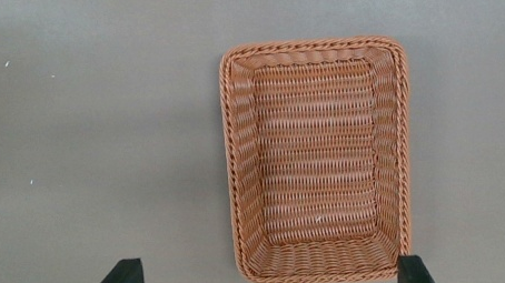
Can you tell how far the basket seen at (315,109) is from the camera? 24.5 in
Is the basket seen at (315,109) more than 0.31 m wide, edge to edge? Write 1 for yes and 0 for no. 0
